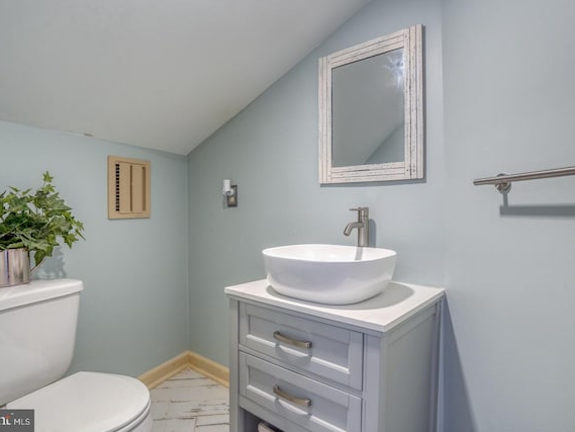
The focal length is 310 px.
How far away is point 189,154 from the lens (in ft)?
6.96

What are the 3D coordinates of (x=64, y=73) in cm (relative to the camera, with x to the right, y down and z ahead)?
(-89, -57, 126)

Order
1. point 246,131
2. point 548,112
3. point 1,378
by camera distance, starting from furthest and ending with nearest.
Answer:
point 246,131 > point 1,378 > point 548,112

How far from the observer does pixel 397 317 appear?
863 mm

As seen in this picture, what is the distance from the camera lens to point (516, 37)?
3.12 feet

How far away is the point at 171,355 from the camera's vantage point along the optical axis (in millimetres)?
2056

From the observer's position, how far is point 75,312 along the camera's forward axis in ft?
4.35

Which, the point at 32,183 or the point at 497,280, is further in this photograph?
the point at 32,183

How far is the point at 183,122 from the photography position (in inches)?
70.4

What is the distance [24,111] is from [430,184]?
171 cm

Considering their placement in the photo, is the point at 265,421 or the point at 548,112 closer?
the point at 548,112

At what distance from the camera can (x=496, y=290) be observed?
101 cm

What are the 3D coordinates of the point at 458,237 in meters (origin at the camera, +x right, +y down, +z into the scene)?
(0.61, 0.08, 1.13)

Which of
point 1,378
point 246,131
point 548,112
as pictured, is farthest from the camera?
point 246,131

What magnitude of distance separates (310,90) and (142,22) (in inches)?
29.9

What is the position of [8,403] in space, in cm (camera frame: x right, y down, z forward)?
(-98, 66, 110)

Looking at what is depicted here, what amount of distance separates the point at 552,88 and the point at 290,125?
104 cm

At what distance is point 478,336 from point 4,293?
66.2 inches

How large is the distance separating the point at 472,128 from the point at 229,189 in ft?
4.09

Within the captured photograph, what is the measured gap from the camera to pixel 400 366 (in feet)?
3.07

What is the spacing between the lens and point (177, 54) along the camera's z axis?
1.35 meters

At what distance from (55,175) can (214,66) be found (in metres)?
0.92

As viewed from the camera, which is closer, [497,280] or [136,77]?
[497,280]
